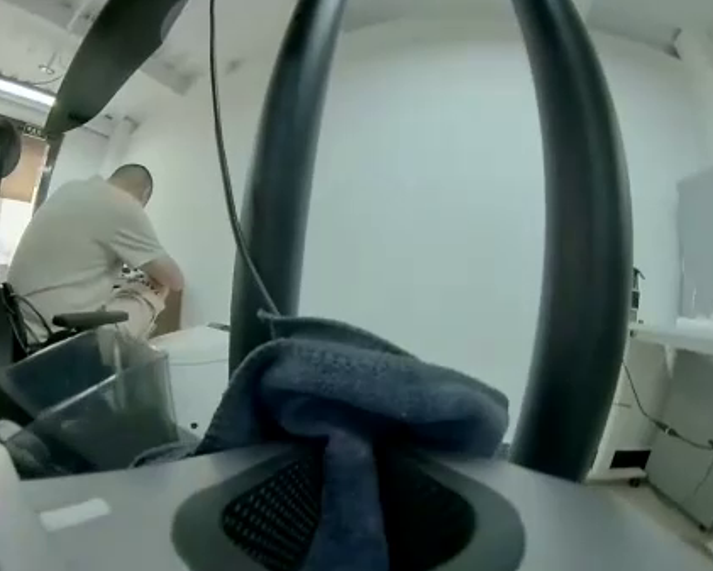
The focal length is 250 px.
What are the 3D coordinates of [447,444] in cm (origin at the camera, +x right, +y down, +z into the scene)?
(3.4, 5.9, 8.2)

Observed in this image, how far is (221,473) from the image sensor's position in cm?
5.5

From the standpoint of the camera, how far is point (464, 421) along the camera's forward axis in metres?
0.078

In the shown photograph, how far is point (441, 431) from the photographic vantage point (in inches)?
3.18

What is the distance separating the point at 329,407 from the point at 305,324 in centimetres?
3.5

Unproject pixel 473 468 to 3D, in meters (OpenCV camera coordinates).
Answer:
(0.036, 0.055, 0.063)

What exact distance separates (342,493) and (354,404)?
0.129 feet

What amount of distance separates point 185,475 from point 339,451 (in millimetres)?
53

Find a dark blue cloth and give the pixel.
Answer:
[358,405]

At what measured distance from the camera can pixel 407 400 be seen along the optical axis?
0.261 ft

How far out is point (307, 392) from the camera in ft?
0.278

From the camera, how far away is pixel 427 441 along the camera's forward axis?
0.274 feet

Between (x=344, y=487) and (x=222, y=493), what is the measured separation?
5.1cm

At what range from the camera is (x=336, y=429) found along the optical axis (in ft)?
0.282

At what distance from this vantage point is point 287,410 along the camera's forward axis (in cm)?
8.7
